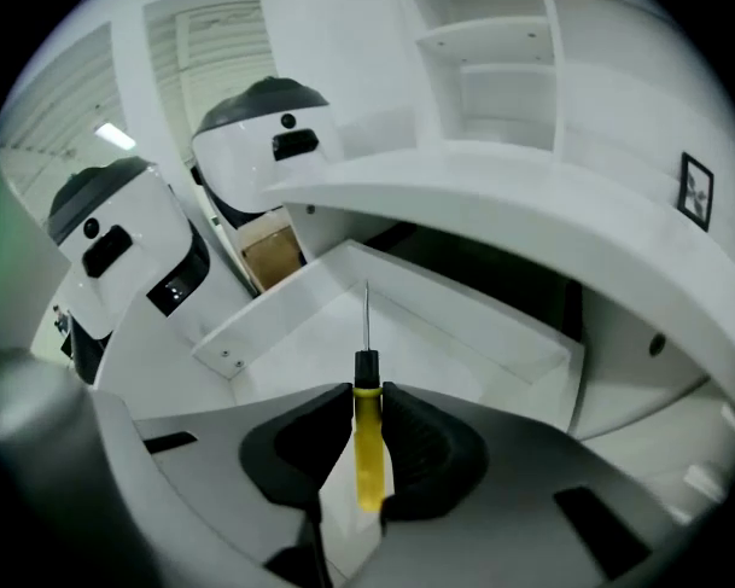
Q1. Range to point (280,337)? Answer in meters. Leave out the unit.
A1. 0.251

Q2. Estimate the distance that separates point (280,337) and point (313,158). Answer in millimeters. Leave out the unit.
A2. 652

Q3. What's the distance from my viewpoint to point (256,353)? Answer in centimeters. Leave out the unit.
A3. 23.7

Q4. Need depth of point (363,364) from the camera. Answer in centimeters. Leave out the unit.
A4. 11.1

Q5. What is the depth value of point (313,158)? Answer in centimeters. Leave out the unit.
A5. 56.6

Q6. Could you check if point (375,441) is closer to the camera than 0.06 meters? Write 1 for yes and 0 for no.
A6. 0

